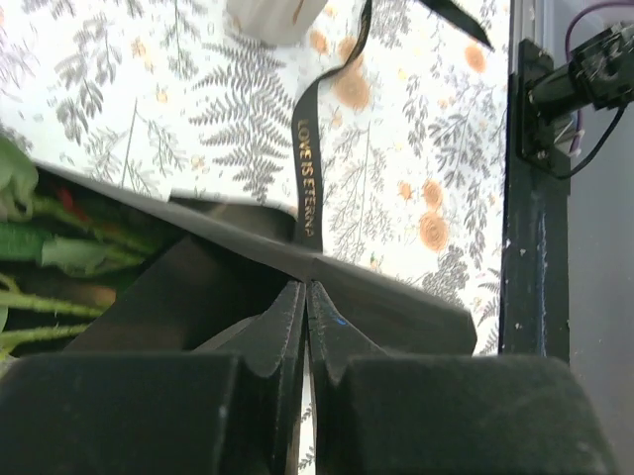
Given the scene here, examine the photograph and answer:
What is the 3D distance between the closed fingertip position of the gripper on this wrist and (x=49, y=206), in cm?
17.0

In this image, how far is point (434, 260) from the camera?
15.96 inches

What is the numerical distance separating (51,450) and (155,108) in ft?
1.026

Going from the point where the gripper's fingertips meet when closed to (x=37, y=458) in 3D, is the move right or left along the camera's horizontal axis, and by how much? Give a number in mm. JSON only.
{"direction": "left", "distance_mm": 19}

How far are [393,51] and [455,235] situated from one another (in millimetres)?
217

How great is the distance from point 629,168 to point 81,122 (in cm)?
80.2

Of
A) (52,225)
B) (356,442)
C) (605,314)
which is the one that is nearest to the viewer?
(356,442)

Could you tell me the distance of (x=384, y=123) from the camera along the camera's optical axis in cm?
40.9

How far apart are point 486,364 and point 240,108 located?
1.097ft

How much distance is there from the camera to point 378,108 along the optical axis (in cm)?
40.9

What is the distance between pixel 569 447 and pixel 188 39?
1.209ft

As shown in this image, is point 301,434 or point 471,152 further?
point 471,152

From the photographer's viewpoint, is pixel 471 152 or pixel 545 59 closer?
pixel 471 152

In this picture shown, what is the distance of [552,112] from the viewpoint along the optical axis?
1.705 feet

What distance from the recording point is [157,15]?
314mm

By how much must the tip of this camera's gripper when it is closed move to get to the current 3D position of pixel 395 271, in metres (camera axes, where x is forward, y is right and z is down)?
(0.230, 0.086, 0.012)

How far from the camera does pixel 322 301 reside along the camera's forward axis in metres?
0.116

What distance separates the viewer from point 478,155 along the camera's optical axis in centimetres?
47.1

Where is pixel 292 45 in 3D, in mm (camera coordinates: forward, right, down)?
(371, -16, -189)

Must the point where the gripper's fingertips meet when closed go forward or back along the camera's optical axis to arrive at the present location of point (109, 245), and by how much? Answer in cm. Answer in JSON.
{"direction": "forward", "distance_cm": 8.9}

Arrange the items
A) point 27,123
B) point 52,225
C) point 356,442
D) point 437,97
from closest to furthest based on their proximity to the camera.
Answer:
point 356,442 < point 52,225 < point 27,123 < point 437,97

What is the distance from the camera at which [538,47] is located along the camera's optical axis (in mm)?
574

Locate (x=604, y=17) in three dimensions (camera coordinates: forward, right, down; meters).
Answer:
(0.697, 0.535, -0.406)

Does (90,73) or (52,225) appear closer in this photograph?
(52,225)

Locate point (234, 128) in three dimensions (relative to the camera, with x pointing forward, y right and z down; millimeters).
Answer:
(328, -63, -96)

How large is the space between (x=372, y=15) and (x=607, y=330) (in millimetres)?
521

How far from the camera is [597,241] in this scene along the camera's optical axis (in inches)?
22.22
